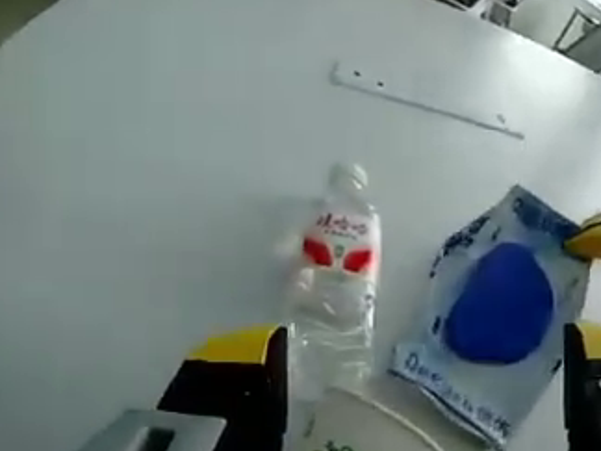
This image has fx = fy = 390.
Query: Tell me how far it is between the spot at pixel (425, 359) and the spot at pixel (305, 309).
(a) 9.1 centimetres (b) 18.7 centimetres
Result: a
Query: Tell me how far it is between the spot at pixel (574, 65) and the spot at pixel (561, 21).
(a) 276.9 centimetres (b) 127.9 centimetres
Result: a
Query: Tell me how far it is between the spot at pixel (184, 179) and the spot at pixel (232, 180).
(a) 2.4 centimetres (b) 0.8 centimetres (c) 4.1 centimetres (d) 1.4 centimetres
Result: c
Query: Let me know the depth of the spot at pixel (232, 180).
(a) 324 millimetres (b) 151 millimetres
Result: a
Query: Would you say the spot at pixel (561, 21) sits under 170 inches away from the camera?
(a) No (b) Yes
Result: b
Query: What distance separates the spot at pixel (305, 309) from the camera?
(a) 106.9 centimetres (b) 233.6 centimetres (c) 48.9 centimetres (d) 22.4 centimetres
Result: d
